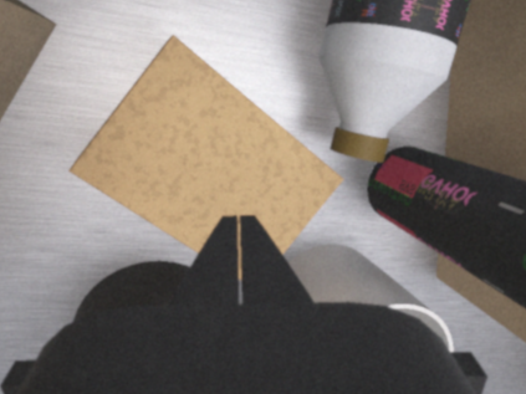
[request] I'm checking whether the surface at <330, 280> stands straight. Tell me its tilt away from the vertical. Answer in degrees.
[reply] 1
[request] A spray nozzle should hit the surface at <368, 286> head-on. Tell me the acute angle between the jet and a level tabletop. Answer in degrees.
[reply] 1
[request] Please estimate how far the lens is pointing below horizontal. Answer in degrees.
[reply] 64
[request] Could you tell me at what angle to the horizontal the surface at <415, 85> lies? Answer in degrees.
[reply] 34
